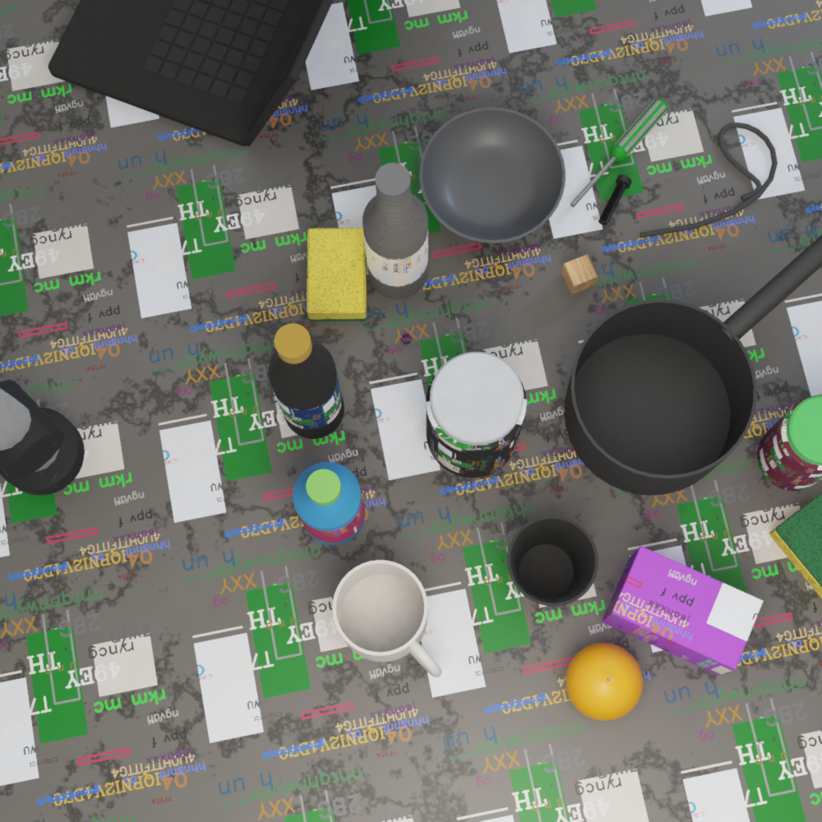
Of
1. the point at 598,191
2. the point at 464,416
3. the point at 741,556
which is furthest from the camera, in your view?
the point at 598,191

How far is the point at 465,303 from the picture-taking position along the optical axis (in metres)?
1.427

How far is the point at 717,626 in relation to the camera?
1268 mm

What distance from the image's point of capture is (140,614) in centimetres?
135.5

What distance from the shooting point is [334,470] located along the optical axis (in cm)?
127.2

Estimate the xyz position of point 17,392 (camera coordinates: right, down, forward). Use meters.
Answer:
(-0.354, -0.017, 1.282)

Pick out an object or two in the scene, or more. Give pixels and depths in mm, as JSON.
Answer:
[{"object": "bottle", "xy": [395, 235], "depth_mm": 1277}, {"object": "sponge", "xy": [336, 274], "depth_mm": 1404}]

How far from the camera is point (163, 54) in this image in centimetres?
148.3

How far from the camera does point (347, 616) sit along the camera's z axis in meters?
1.348

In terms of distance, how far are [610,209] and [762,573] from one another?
390mm

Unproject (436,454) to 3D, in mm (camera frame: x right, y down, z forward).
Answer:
(25, 42, 1354)

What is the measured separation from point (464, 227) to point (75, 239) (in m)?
0.396

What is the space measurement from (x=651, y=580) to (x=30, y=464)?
569 millimetres

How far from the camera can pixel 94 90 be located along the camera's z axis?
4.856 ft

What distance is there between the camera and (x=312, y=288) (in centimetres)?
140.1

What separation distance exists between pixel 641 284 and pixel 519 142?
0.626 feet

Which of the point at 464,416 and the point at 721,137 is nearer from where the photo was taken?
the point at 464,416

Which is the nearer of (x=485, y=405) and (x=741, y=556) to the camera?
(x=485, y=405)
